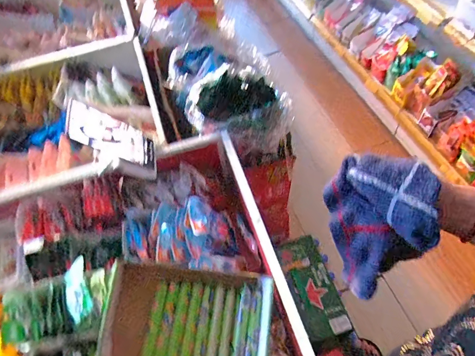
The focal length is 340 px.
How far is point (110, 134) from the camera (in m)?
0.606
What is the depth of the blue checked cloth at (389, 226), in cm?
38.9
